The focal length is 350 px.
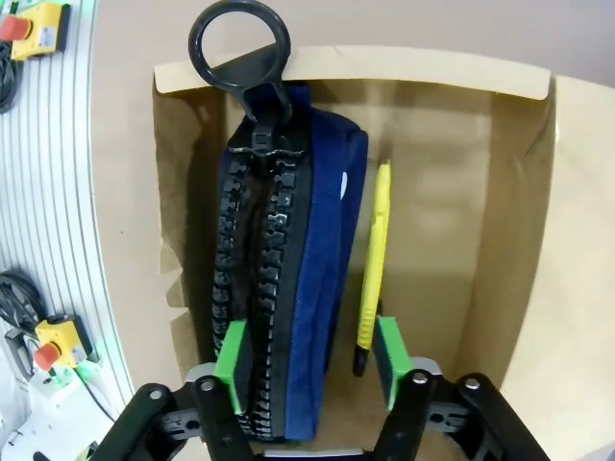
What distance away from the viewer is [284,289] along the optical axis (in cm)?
14.3

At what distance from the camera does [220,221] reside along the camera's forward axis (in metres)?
0.143

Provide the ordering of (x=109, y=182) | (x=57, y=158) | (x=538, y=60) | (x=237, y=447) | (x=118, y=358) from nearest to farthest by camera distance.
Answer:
1. (x=237, y=447)
2. (x=538, y=60)
3. (x=109, y=182)
4. (x=57, y=158)
5. (x=118, y=358)

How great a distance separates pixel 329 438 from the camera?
21.2 cm

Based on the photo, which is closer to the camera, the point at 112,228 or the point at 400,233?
the point at 400,233

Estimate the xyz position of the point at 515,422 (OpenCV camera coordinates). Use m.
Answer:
(0.062, 0.055, 0.080)

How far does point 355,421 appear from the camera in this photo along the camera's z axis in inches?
9.16

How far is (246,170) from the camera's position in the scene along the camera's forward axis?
5.44 inches

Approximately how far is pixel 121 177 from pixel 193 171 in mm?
106

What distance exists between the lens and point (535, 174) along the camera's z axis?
0.140 m

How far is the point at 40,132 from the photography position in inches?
16.27

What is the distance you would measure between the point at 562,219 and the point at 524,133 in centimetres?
5.1

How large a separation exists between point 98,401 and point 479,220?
2.208 feet

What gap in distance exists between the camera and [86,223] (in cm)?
43.9

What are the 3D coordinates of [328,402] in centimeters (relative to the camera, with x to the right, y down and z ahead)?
(1.6, 12.9, 25.2)

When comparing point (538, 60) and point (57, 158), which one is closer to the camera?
point (538, 60)

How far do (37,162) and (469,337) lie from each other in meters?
0.614
